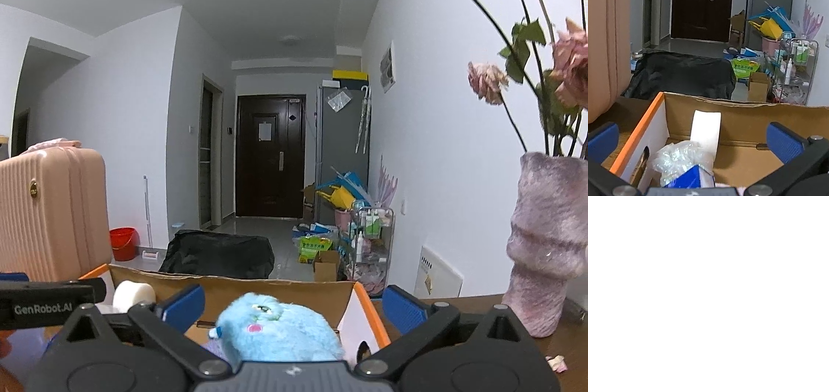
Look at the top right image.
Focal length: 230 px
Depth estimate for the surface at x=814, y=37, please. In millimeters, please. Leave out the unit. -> 1820
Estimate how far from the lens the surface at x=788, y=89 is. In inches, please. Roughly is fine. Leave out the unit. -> 77
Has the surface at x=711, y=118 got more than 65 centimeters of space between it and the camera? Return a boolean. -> false
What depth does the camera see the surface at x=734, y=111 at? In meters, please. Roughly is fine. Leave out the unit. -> 0.30
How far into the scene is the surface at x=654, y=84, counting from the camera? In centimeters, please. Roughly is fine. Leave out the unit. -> 114
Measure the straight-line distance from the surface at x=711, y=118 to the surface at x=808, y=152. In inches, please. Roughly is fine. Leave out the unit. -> 7
